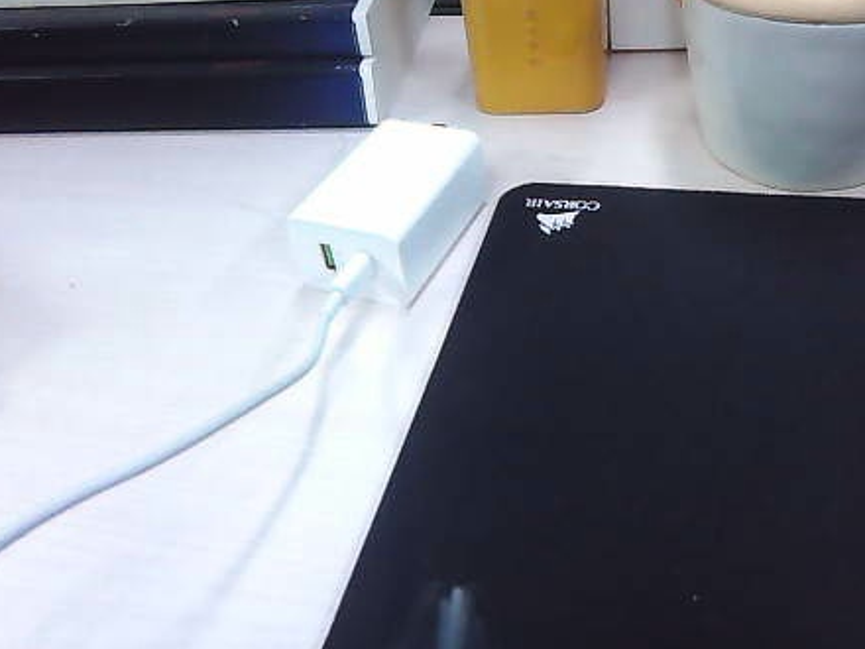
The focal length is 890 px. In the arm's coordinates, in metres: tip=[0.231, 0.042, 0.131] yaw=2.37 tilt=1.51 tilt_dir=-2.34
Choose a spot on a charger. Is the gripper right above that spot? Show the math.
Charger: at (390, 205)
Going straight down, the gripper lands: below the image
Offset right in the image ≈ -0.051 m
Offset up in the image ≈ 0.204 m
Image right, in the arm's axes = (cos(yaw), sin(yaw)) = (cos(2.37), sin(2.37)) = (-0.717, 0.697)
Image up, in the arm's axes = (-sin(yaw), cos(yaw)) = (-0.697, -0.717)
Move = offset right × image right + offset up × image up = -0.051 × (-0.717, 0.697) + 0.204 × (-0.697, -0.717) = (-0.106, -0.182) m
Target = tip + move = (0.231, 0.042) + (-0.106, -0.182) = (0.125, -0.140) m
Length of the move = √((-0.106)² + (-0.182)²) = 0.211 m
Lined up (within 0.02 m)? 0.211 ≥ 0.02, so no
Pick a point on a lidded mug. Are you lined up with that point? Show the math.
Lidded mug: at (832, 42)
Going straight down, the gripper lands: below the image
Offset right in the image ≈ 0.100 m
Offset up in the image ≈ 0.224 m
Image right, in the arm's axes = (cos(yaw), sin(yaw)) = (cos(2.37), sin(2.37)) = (-0.717, 0.697)
Image up, in the arm's axes = (-sin(yaw), cos(yaw)) = (-0.697, -0.717)
Move = offset right × image right + offset up × image up = 0.100 × (-0.717, 0.697) + 0.224 × (-0.697, -0.717) = (-0.228, -0.091) m
Target = tip + move = (0.231, 0.042) + (-0.228, -0.091) = (0.003, -0.049) m
Length of the move = √((-0.228)² + (-0.091)²) = 0.245 m
Lined up (within 0.02 m)? 0.245 ≥ 0.02, so no
